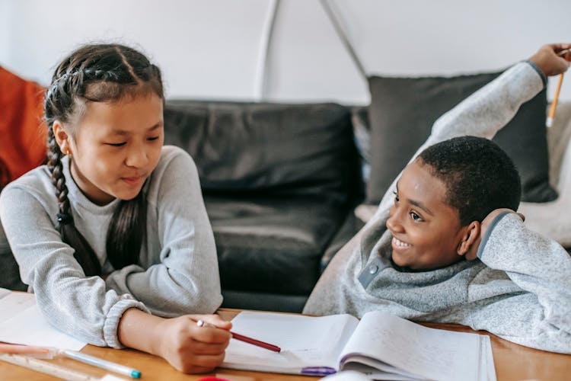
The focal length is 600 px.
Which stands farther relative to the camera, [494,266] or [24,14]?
[24,14]

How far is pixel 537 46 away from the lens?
7.62 ft

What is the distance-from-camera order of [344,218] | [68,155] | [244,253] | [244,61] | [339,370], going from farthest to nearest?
[244,61] > [344,218] > [244,253] > [68,155] > [339,370]

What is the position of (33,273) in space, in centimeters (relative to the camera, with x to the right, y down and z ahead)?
(-45, 15, 108)

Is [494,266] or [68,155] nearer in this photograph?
[494,266]

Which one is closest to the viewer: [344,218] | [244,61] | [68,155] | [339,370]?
[339,370]

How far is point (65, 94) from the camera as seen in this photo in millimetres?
1125

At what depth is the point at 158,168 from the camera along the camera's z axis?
4.08ft

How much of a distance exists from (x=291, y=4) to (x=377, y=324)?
1873 millimetres

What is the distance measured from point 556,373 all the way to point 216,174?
1.58 m

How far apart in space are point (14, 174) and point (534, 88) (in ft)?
5.03

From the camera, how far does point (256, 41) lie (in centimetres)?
261

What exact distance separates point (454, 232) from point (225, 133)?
1.39 metres

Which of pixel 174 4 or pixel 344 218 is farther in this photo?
pixel 174 4

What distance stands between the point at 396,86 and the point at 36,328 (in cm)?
154

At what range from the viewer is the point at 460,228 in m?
1.08

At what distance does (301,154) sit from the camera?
2.26m

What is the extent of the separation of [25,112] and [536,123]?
172cm

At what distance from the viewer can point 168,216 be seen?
119 cm

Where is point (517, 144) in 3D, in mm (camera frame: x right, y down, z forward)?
(769, -153, 1992)

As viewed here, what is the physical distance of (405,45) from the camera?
2.45 m

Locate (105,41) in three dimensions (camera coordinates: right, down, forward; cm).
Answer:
(-39, -32, 129)

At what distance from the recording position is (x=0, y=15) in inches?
114
